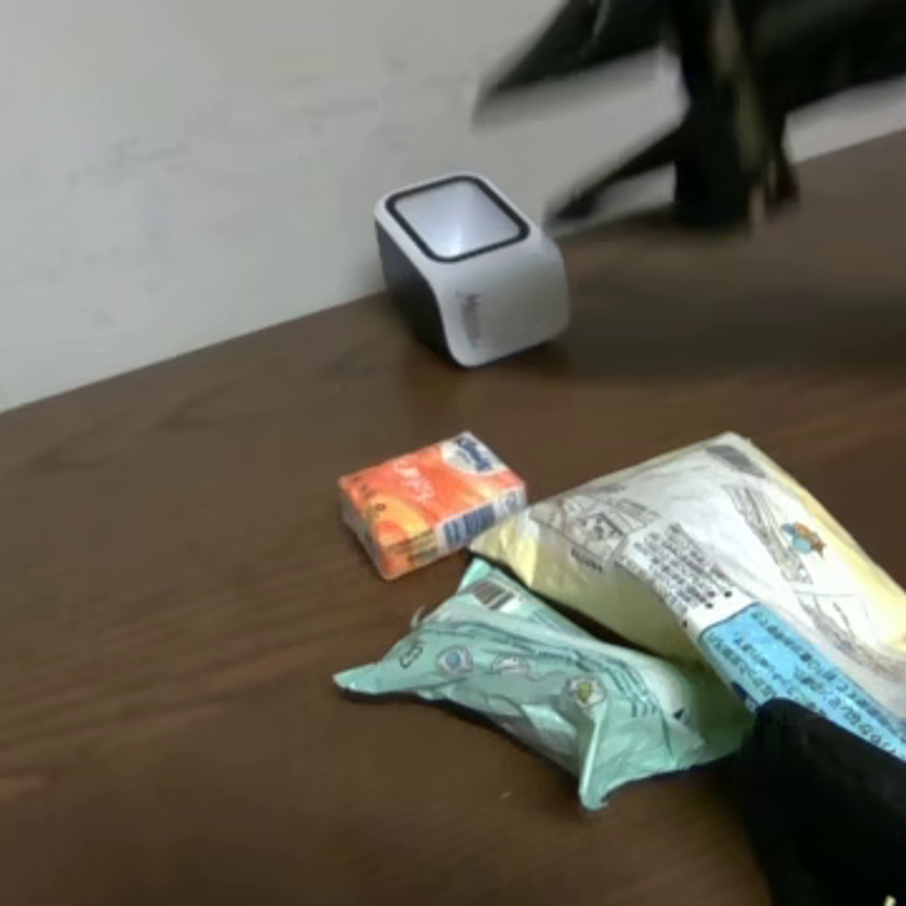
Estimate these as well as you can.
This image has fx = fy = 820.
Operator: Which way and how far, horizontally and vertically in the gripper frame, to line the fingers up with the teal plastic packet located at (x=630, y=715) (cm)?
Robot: right: 8.6 cm, down: 10.4 cm
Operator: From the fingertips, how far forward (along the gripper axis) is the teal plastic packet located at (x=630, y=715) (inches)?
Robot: approx. 4.4 in
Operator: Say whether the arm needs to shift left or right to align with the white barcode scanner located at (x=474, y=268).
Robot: right
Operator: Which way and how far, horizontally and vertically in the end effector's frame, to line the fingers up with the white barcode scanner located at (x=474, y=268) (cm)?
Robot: right: 7.7 cm, down: 4.1 cm
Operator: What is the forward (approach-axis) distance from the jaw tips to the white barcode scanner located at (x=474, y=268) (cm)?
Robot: approx. 40.8 cm
